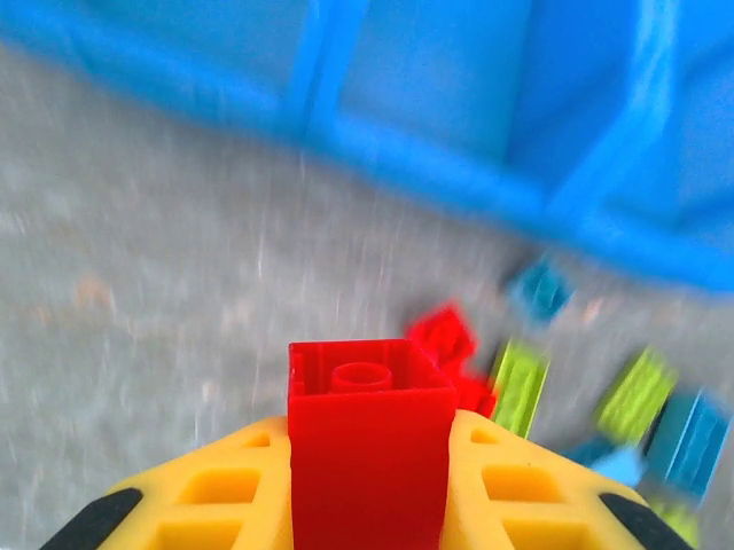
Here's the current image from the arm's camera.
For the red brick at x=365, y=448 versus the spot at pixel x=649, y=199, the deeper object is the spot at pixel x=649, y=199.
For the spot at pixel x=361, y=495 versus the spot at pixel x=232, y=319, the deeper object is the spot at pixel x=232, y=319.
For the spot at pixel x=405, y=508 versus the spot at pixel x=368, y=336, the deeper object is the spot at pixel x=368, y=336.
